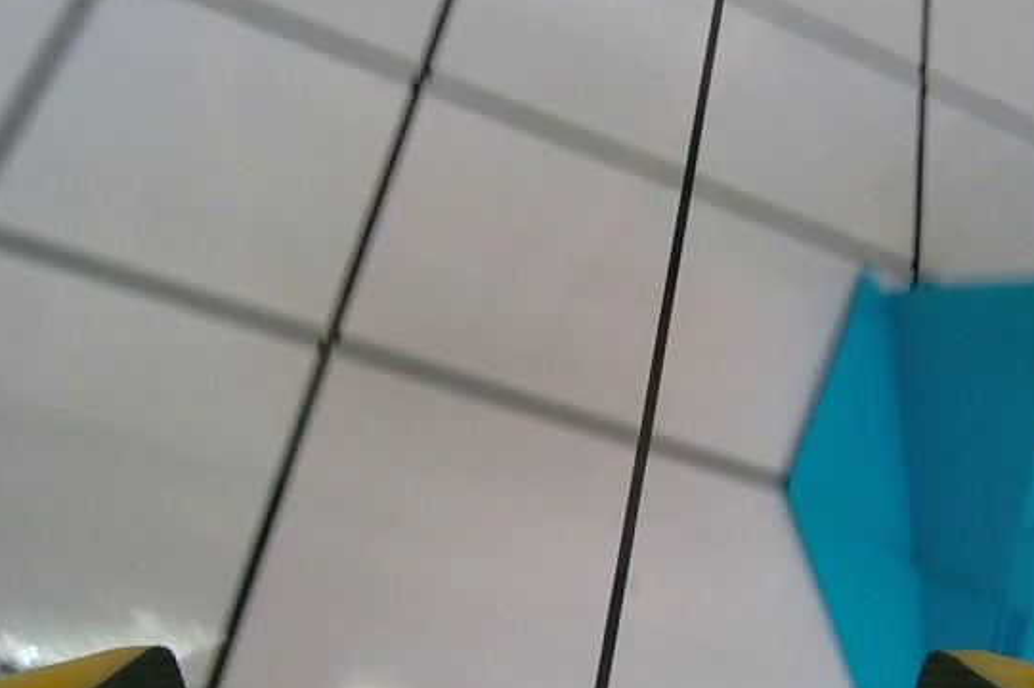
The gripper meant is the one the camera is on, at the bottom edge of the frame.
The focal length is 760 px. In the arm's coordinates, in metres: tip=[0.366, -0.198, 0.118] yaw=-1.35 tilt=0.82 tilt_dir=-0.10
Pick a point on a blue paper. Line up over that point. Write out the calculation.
Blue paper: pixel (948, 518)
Where the gripper would land: (404, 665)
Offset right in the picture ~ 0.174 m
Offset up in the picture ~ 0.045 m
Picture right, in the arm's axes = (cos(yaw), sin(yaw)) = (cos(-1.35), sin(-1.35)) = (0.219, -0.976)
Picture up, in the arm's axes = (-sin(yaw), cos(yaw)) = (0.976, 0.219)
Move = offset right * picture right + offset up * picture up = 0.174 * (0.219, -0.976) + 0.045 * (0.976, 0.219) = (0.082, -0.160) m
Target = tip + move = (0.366, -0.198) + (0.082, -0.160) = (0.448, -0.358) m
Length of the move = sqrt(0.082**2 + (-0.160)**2) = 0.180 m
Lined up before the move (within 0.02 m)? 0.180 >= 0.02, so no
